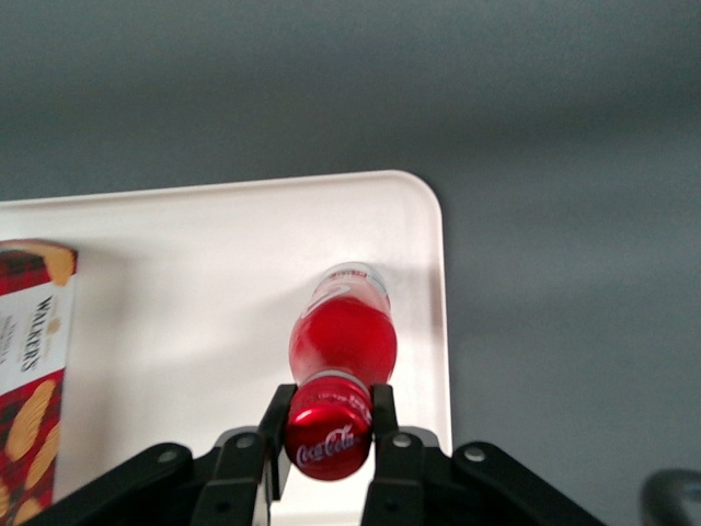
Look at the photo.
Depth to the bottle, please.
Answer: 0.176m
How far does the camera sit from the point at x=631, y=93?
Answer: 0.293m
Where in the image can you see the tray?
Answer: x=198, y=285
